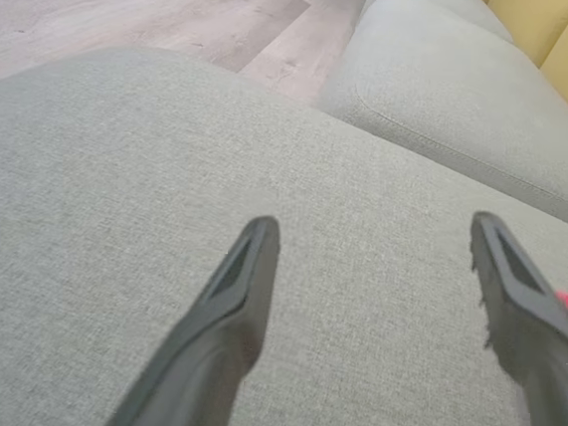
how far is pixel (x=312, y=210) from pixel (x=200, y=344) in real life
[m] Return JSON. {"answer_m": 0.260}
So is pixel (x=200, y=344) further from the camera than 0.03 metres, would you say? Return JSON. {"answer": true}
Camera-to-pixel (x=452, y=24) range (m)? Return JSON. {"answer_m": 1.222}
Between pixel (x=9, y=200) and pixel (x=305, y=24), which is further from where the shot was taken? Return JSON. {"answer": "pixel (x=305, y=24)"}
